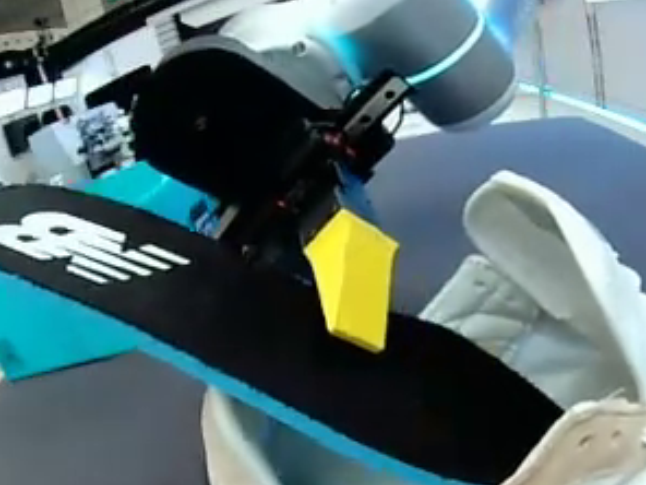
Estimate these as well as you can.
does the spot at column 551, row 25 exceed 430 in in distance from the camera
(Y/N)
N
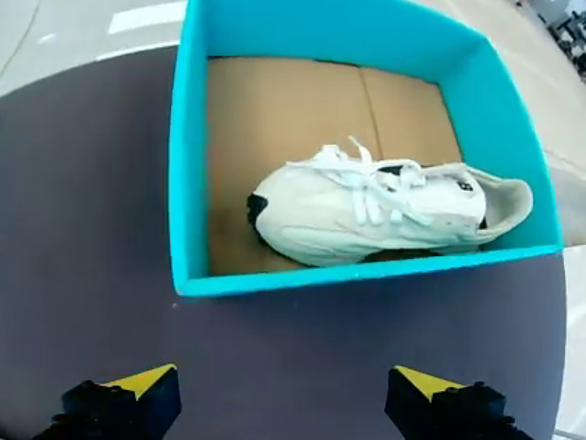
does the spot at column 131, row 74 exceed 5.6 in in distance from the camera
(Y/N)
Y
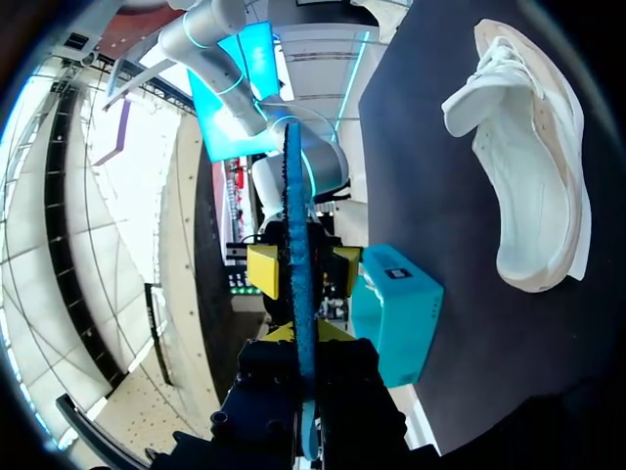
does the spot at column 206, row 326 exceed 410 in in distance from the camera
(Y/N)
N
